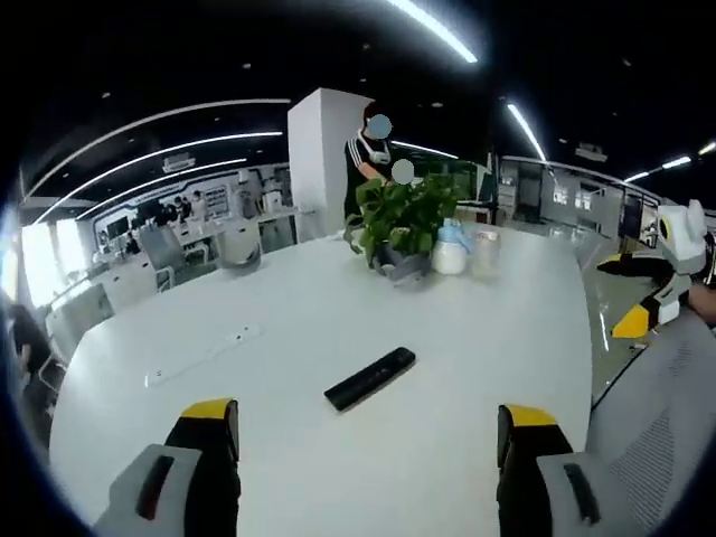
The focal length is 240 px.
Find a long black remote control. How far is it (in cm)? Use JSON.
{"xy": [369, 379], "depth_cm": 31.6}
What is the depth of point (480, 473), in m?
0.176
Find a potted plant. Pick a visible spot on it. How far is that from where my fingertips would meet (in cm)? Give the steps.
Where the fingertips would meet: at (365, 375), depth ≈ 12.4 cm
Potted plant: at (404, 215), depth ≈ 62.5 cm
Ahead = object depth - fingertip depth = 62.5 - 12.4 = 50.1 cm
Right of the fingertips ≈ 9.8 cm
Down from the fingertips ≈ -24.0 cm
Distance = √(ahead² + right² + down²) = √(50.1² + 9.8² + (-24.0)²) = 56.4 cm
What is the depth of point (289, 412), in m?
0.280
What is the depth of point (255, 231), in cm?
225.8
